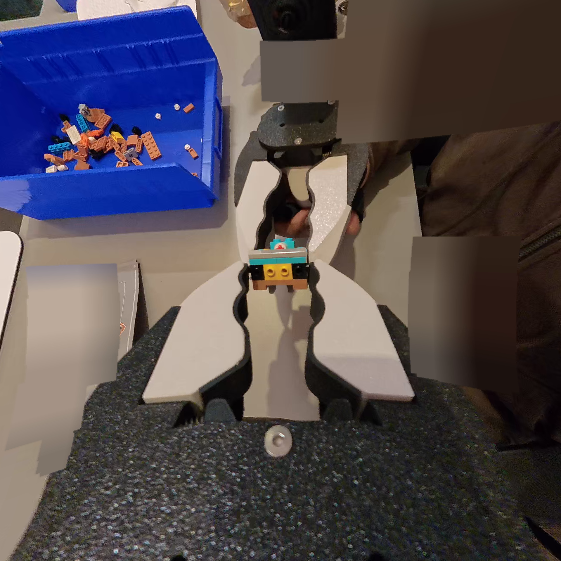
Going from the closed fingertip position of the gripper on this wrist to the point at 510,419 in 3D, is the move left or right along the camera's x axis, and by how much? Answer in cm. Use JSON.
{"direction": "right", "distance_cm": 32.5}

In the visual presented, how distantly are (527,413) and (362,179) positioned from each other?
37.6 centimetres

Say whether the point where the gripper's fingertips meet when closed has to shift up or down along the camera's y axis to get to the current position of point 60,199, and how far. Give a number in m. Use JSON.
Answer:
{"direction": "up", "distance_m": 0.089}

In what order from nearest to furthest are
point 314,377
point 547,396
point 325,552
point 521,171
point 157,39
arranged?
1. point 325,552
2. point 314,377
3. point 521,171
4. point 547,396
5. point 157,39

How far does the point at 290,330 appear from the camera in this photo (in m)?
0.285

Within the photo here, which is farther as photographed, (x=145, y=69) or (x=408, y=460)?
(x=145, y=69)

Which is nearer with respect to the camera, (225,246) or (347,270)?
(347,270)

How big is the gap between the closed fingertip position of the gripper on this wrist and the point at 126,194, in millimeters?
245

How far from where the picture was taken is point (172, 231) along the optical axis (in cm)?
32.8

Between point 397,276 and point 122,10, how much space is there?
1.960 feet

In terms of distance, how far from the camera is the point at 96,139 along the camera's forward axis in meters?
0.369

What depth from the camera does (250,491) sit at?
0.043 metres

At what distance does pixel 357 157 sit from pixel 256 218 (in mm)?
80

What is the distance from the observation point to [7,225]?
35.3 centimetres

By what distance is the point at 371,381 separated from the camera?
65mm

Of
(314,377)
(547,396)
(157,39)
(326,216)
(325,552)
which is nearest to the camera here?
(325,552)

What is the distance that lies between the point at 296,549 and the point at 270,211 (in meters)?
0.169

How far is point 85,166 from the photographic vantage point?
35.4cm

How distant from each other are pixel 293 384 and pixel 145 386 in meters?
0.233

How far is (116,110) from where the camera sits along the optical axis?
1.244 feet

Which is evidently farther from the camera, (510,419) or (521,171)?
(510,419)

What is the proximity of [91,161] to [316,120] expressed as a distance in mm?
376

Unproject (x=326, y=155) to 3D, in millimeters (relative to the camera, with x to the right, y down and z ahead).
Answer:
(34, -92, 174)

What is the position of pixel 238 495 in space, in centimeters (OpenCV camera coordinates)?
(-0.8, 3.9, 4.2)

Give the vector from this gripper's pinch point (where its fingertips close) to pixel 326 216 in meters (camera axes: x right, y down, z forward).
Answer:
(0.030, -0.032, 0.008)

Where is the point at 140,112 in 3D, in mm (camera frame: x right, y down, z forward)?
(-222, -267, 374)

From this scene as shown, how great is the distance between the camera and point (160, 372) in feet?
0.222
